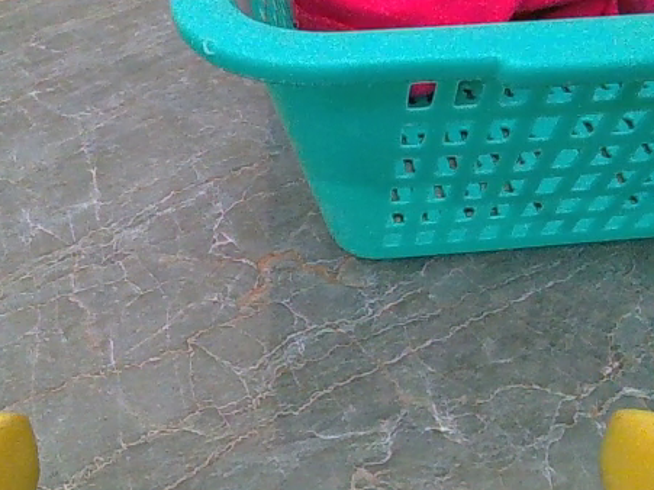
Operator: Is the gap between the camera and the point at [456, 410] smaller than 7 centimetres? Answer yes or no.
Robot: No.
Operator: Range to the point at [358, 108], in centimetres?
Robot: About 12.4 centimetres from the camera.
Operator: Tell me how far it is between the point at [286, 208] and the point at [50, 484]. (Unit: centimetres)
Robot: My estimate is 12.1 centimetres.
